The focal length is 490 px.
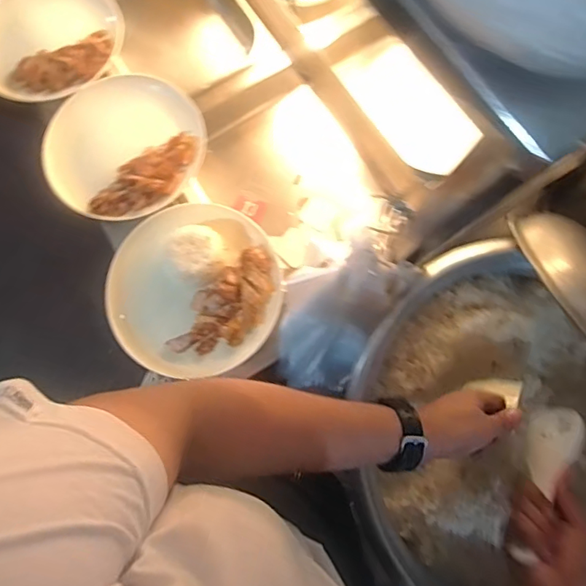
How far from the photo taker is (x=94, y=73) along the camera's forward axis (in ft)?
2.265

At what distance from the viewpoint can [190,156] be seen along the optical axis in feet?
2.176

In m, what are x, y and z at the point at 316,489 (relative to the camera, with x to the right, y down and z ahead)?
(0.022, 0.186, 0.528)

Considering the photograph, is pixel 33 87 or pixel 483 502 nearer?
pixel 483 502

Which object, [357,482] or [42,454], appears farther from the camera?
[357,482]

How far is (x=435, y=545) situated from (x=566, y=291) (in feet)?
1.037

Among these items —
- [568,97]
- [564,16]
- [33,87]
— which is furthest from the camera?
[33,87]

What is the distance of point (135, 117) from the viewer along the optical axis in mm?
650

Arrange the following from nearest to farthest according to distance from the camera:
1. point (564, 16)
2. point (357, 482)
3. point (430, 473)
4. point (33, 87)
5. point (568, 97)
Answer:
point (564, 16) → point (568, 97) → point (357, 482) → point (430, 473) → point (33, 87)

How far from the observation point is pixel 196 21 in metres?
0.828

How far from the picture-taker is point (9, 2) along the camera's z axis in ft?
2.224

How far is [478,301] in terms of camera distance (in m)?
0.606

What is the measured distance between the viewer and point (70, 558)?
200 mm

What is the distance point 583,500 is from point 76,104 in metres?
0.826

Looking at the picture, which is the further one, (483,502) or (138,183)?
(138,183)

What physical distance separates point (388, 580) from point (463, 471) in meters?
0.137

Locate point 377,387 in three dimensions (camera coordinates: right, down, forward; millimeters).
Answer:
(94, 99, 584)

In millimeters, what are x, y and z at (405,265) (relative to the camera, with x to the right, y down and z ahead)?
(125, -36, 555)

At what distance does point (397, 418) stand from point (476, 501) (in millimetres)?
207

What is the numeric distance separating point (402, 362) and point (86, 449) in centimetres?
40.8

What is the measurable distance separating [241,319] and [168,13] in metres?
0.597

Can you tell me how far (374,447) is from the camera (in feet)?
1.489

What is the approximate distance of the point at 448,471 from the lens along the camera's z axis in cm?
60.5
